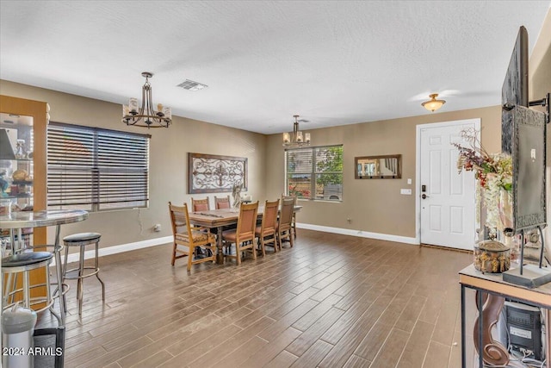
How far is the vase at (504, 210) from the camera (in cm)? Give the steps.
Edges: (502, 190), (505, 230)
Real size: about 26.1 cm
Size in pixels = sqrt((505 - 502)^2 + (230 - 190)^2) = 40 px
Focal length: about 270 px
Distance = focal length * real size / size in pixels = 270 * 26.1 / 40 = 176.2 cm
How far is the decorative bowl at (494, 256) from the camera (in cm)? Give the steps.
Edges: (473, 256), (510, 256)
Real size: about 21.1 cm
Size in pixels = 510 - 473 = 37 px
Distance = focal length * real size / size in pixels = 270 * 21.1 / 37 = 154.0 cm
